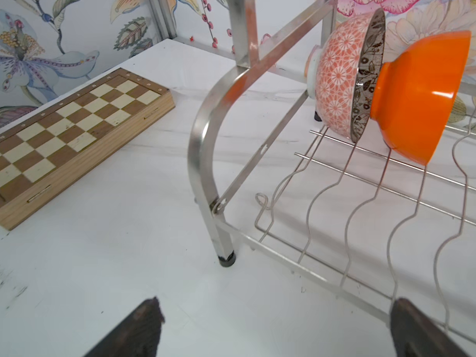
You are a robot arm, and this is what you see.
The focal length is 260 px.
(1) How far should the end effector advance along its axis to be level with the chessboard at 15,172?
(A) 10.9 centimeters
(B) 18.8 centimeters
Solution: (B)
(2) how far till the fingertips are even with the orange bowl at 417,85
(A) 4.9 centimeters
(B) 8.6 centimeters
(C) 15.0 centimeters
(D) 26.2 centimeters
Solution: (C)
(3) From the wrist cam's point of view, where is the orange bowl at 417,85 relative to the gripper's aim, horizontally and vertically?
(A) 11.2 centimeters to the left / 5.1 centimeters up
(B) 11.2 centimeters to the right / 5.1 centimeters up
(C) 11.2 centimeters to the right / 5.1 centimeters down
(D) 11.2 centimeters to the left / 5.1 centimeters down
Solution: (B)
(4) Which way should I jog the tool to line it up with the chessboard, left or right?
(A) left
(B) right
Solution: (A)
